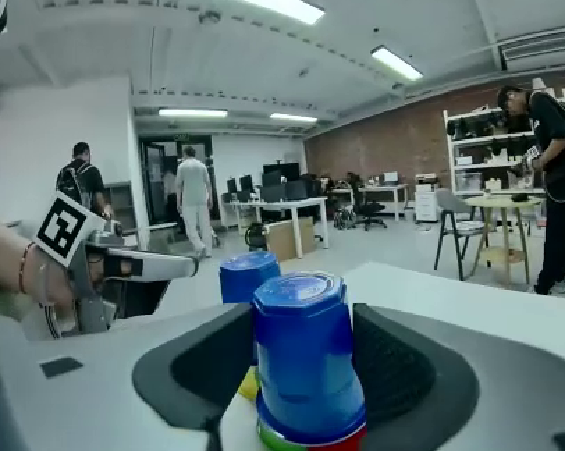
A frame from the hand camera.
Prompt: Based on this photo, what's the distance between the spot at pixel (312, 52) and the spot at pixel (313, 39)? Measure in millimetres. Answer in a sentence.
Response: The direct distance between the spot at pixel (312, 52) and the spot at pixel (313, 39) works out to 169 mm.

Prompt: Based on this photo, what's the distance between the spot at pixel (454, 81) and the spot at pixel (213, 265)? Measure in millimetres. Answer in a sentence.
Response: The direct distance between the spot at pixel (454, 81) and the spot at pixel (213, 265) works out to 5254 mm.

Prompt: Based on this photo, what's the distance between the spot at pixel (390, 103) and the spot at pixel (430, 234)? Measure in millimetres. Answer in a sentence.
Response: The direct distance between the spot at pixel (390, 103) and the spot at pixel (430, 234) works out to 3080 mm.

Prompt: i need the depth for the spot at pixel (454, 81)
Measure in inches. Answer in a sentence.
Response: From the viewpoint of this photo, the spot at pixel (454, 81) is 103.0 in away.

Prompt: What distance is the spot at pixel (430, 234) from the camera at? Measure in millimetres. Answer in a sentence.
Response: Relative to the camera, the spot at pixel (430, 234) sits at a depth of 2730 mm.

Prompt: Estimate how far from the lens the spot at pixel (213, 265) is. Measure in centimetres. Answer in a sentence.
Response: The z-distance from the camera to the spot at pixel (213, 265) is 297.0 cm.

